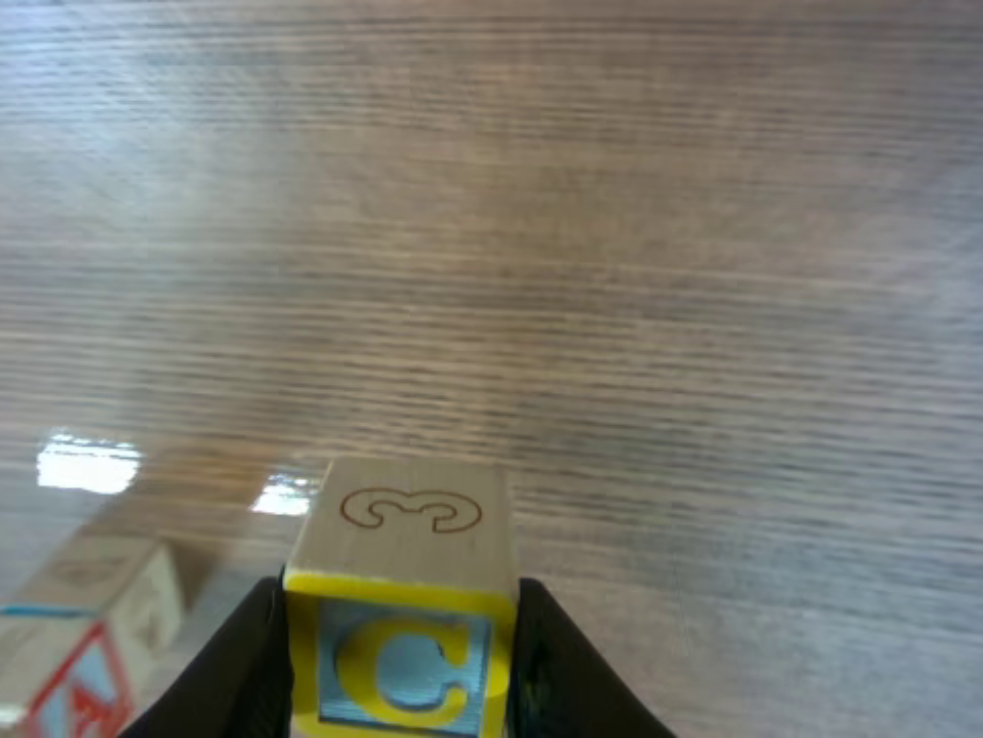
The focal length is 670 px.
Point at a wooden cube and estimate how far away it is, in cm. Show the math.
Location: (402, 577)
Edge pixels: (287, 598), (517, 598)
Apparent span = 517 - 287 = 230 px
Real span ≈ 3.0 cm
Depth = focal length * real span / apparent span = 670 * 3.0 / 230 = 8.7 cm
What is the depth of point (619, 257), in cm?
13.8
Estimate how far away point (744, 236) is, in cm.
13.3
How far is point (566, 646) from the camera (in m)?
0.072
